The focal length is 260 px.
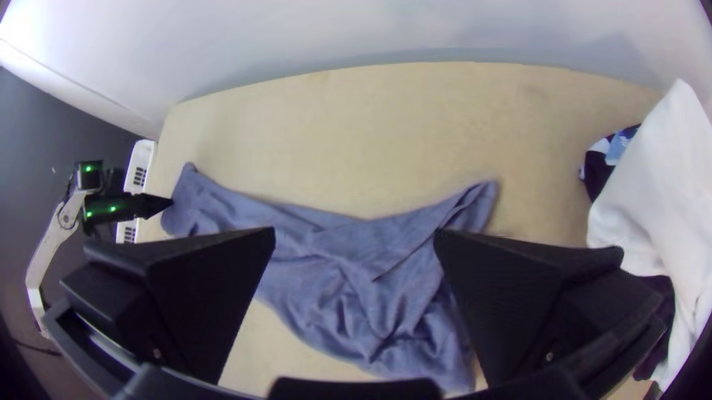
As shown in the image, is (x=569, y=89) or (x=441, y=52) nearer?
(x=569, y=89)

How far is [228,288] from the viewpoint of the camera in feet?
0.220

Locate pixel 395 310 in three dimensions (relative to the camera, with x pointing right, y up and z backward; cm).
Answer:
(4.0, -14.4, -23.2)

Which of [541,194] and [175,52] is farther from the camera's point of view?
[175,52]

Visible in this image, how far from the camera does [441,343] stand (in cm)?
20.3

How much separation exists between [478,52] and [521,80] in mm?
102

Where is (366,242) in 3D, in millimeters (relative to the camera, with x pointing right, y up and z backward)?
(11, -78, -267)

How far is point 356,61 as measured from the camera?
1.312 ft

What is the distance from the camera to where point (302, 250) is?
30.0 cm

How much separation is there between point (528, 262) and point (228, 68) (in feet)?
1.827

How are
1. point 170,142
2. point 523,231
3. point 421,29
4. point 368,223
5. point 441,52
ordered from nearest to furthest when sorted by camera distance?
point 523,231 → point 368,223 → point 421,29 → point 441,52 → point 170,142

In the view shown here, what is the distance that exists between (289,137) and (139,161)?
0.949 metres

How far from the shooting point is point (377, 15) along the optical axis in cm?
29.6

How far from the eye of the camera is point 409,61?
37.7 cm

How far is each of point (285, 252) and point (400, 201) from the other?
160mm

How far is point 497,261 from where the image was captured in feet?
0.202

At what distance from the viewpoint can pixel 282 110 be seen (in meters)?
0.391

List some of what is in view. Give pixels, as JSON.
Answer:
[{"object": "white garment", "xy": [668, 208]}]
